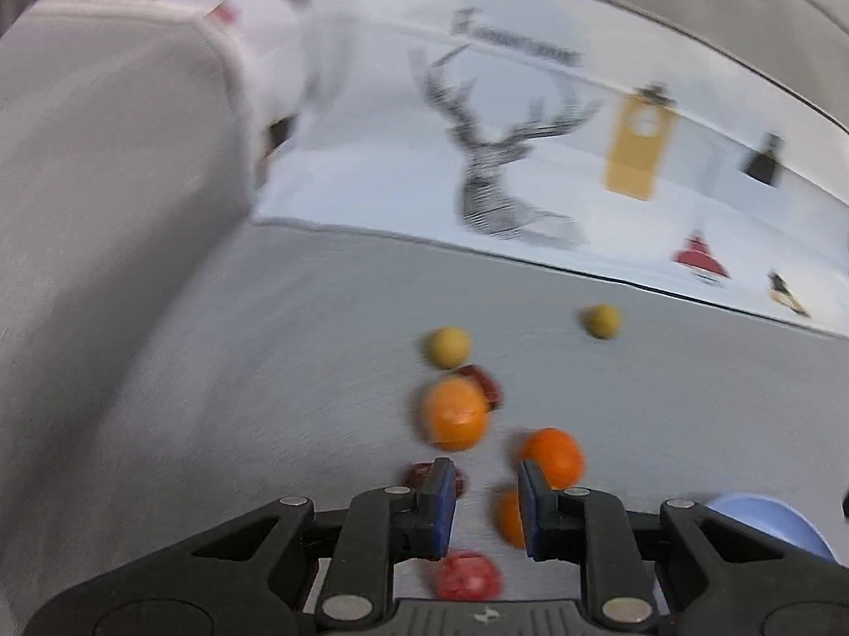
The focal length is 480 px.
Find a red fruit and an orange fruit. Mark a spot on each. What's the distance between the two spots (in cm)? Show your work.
Red fruit: pixel (466, 575), depth ≈ 21.1 cm
Orange fruit: pixel (552, 448), depth ≈ 27.0 cm
Gap across the image ≈ 7.0 cm
Depth gap = 27.0 − 21.1 = 5.9 cm
Distance = √(gap across the image² + depth gap²) = √(7.0² + 5.9²) = 9.2 cm
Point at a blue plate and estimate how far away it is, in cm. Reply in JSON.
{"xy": [765, 514], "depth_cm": 29.0}
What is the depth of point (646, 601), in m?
0.061
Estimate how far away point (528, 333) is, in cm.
35.6
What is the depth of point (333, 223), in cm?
36.7
